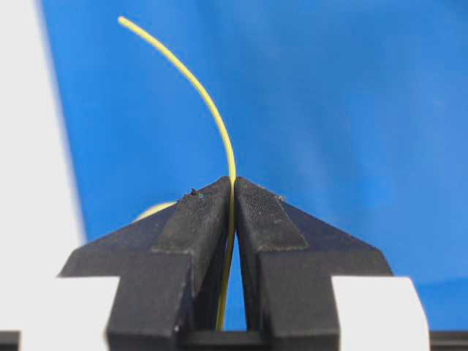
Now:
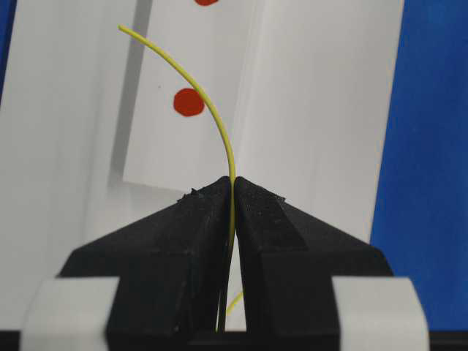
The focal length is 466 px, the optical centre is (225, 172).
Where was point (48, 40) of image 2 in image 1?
out of view
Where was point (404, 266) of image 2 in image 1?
hidden
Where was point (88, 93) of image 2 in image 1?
out of view
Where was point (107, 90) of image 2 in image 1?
out of view
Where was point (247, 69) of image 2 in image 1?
out of view
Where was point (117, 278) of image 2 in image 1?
on the gripper
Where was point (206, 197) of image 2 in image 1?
on the gripper
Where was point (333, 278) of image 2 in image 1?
on the gripper
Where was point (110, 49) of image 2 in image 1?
out of view
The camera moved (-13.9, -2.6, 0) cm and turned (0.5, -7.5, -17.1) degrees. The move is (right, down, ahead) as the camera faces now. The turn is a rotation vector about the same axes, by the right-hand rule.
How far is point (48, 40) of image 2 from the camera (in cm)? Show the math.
Same point in image 1: out of view, so can't triangulate
Depth ≈ 27.1 cm
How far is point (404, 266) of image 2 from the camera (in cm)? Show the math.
Same point in image 1: hidden, so can't triangulate
Depth ≈ 27.6 cm
